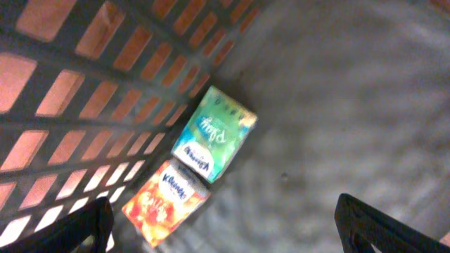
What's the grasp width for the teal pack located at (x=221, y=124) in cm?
Something like 5.2 centimetres.
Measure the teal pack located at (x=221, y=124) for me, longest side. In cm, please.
7.4 centimetres, roughly.
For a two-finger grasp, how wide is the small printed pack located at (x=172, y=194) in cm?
Something like 5.0 centimetres.
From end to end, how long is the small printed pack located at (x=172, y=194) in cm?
Somewhere around 7.7 centimetres.
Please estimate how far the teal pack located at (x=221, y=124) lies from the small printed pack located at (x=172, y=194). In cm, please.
8.2 centimetres or so.
